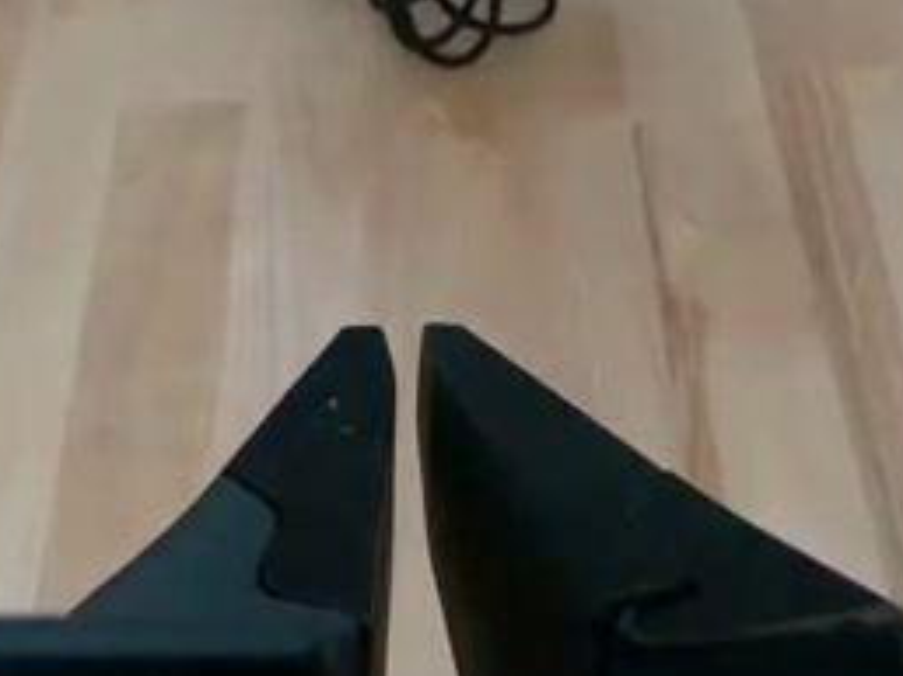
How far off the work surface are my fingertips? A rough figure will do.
223 millimetres.

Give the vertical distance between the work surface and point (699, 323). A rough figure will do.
0 millimetres.

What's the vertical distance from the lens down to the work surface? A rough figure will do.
323 millimetres.

